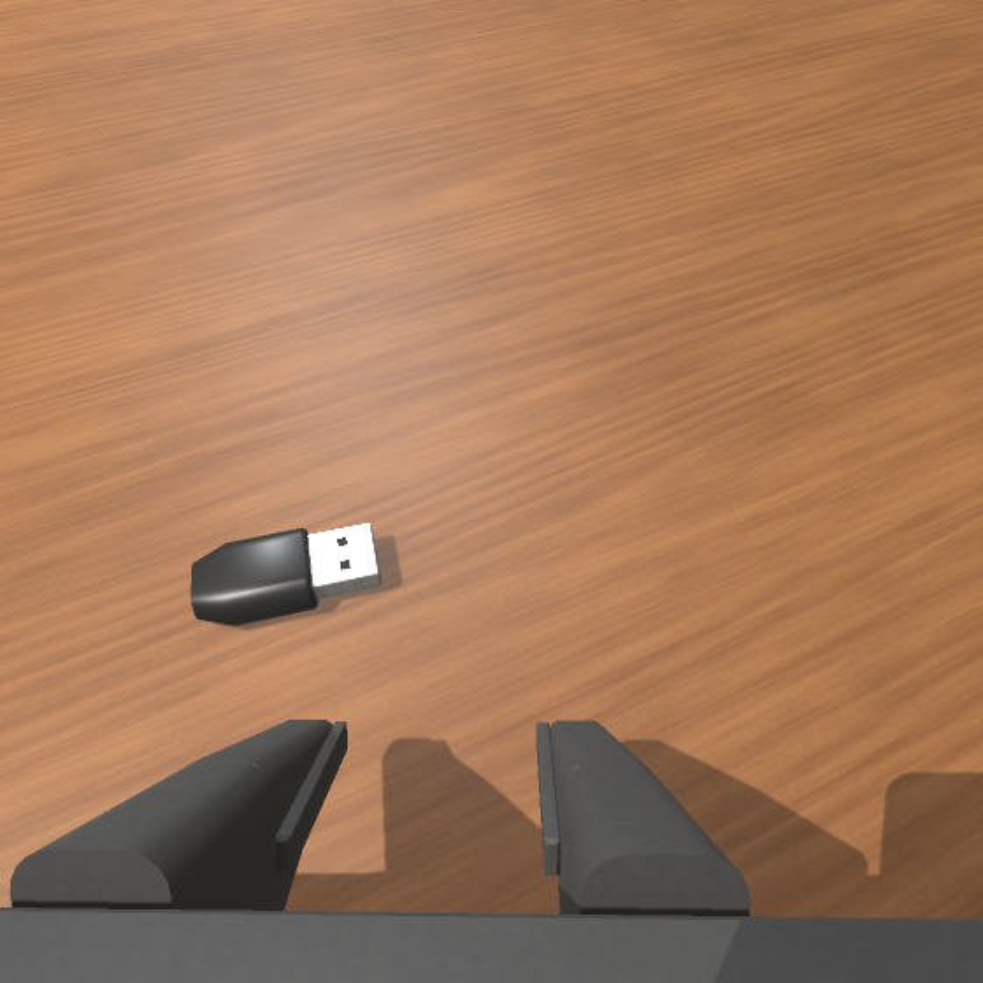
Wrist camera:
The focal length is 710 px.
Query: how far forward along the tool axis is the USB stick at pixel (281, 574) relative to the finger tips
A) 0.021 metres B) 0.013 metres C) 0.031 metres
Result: C
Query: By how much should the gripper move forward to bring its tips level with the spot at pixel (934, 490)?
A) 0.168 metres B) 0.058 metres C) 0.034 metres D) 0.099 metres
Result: B
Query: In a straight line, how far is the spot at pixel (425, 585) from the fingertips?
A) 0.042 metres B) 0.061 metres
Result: A
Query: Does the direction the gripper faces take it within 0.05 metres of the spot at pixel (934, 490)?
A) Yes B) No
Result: B
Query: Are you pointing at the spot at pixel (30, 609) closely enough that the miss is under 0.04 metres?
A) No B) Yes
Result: A
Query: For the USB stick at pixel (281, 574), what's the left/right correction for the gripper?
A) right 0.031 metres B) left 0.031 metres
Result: B
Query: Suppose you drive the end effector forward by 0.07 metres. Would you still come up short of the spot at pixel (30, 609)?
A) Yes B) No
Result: B
